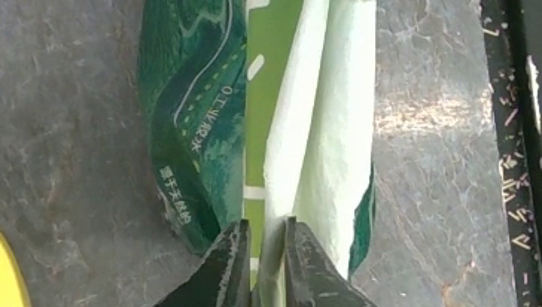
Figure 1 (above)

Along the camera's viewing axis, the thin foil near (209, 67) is 23 centimetres out.
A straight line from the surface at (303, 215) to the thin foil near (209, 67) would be 10 centimetres long.
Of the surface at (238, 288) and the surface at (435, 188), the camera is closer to the surface at (238, 288).
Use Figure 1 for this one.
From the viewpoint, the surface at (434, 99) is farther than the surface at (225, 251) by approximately 24 centimetres.
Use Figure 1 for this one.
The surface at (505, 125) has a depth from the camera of 37 centimetres.
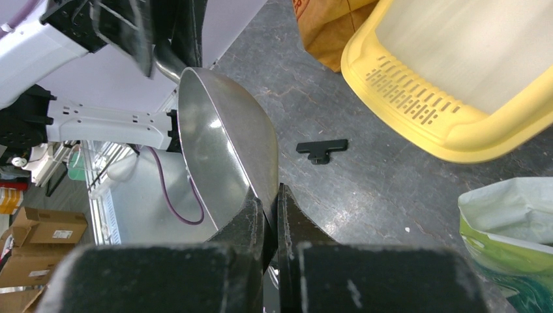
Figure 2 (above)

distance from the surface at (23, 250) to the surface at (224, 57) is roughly 281 centimetres
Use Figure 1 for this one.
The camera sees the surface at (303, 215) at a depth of 15 centimetres.
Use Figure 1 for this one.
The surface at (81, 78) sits 37 centimetres from the camera.
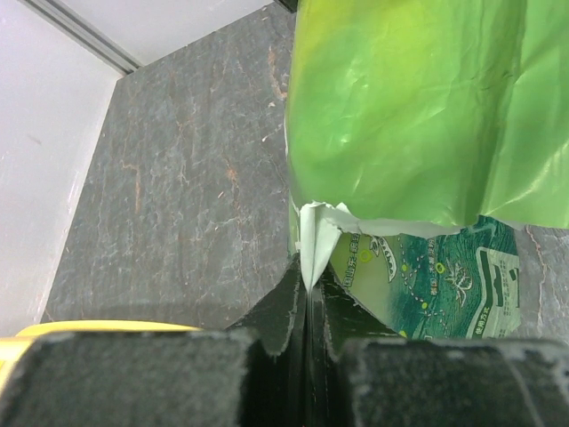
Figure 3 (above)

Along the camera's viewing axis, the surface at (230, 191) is 45 centimetres out.
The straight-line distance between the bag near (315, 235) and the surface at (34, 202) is 64 centimetres.
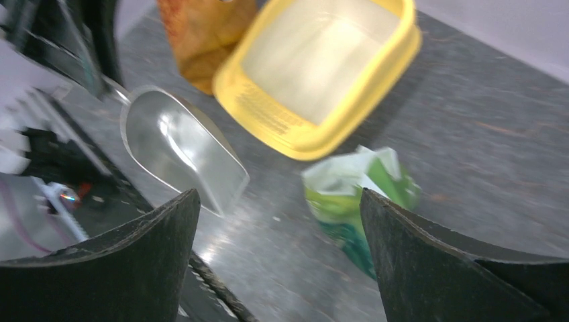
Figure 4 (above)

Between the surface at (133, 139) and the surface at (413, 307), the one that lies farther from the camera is the surface at (133, 139).
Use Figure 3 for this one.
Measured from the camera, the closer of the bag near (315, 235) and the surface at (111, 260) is the bag near (315, 235).
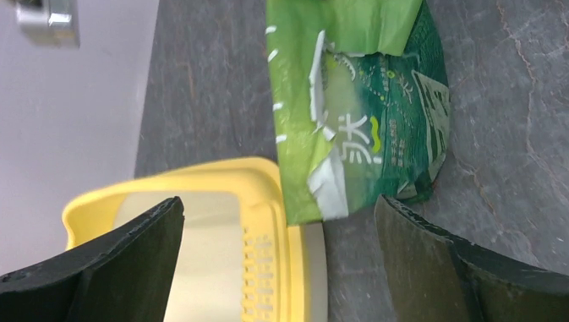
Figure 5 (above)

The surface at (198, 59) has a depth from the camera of 64 centimetres.
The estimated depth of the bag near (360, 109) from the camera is 22 centimetres.
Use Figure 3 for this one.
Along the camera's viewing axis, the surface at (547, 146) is 9 centimetres out.
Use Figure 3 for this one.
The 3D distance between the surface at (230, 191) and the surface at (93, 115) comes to 41 centimetres.
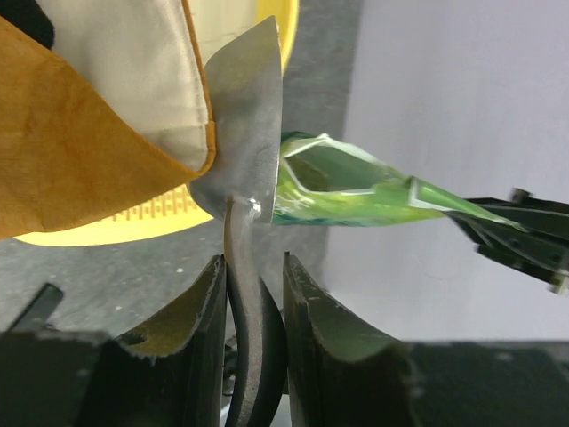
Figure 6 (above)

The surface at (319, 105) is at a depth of 75 centimetres.
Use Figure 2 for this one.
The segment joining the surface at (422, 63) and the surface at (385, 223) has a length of 27 centimetres.
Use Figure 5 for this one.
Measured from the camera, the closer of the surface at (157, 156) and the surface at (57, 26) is the surface at (57, 26).
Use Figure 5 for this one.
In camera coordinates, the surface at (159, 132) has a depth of 67 centimetres.
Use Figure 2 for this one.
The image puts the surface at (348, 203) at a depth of 48 centimetres.
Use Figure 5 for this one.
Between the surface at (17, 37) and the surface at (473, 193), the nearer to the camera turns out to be the surface at (473, 193).
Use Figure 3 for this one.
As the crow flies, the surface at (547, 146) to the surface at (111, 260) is 55 centimetres.
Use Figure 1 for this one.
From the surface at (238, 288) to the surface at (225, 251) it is 1 centimetre.
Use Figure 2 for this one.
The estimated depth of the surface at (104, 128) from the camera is 49 centimetres.
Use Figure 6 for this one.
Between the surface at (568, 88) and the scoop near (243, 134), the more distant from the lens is the surface at (568, 88).
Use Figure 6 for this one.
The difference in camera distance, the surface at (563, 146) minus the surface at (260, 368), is 60 centimetres.
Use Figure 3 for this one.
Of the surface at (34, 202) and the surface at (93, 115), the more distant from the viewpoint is the surface at (93, 115).
